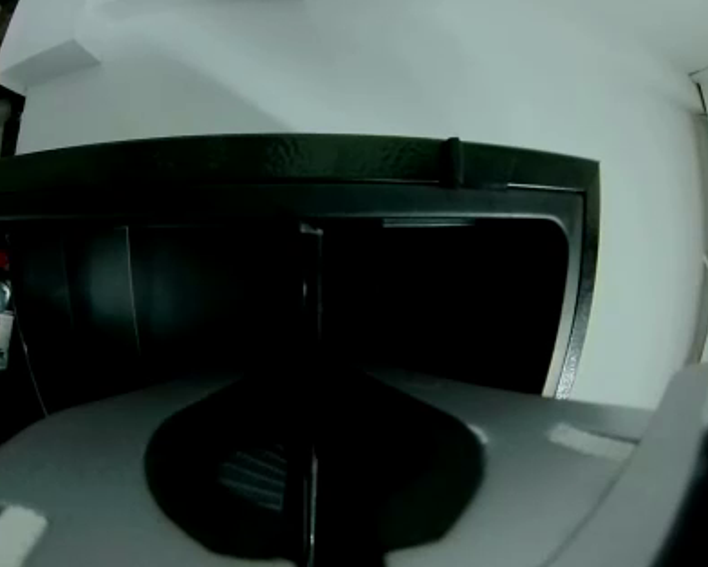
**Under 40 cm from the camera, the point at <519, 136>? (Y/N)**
N

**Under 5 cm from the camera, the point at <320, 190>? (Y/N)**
N

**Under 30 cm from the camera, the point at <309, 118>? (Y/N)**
N

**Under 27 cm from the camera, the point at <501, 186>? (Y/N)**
Y

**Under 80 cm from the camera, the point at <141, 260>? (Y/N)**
Y

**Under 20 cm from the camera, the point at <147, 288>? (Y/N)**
N

